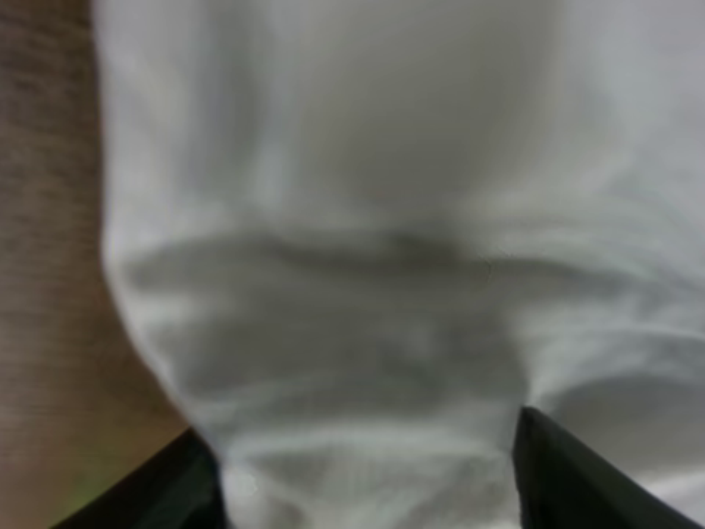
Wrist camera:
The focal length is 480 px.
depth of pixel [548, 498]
Around 0.077 m.
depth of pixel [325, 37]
Around 0.059 m.
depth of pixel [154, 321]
Around 0.079 m.
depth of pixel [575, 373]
Around 0.100 m.
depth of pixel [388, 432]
Around 0.100 m.
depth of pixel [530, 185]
Around 0.074 m.
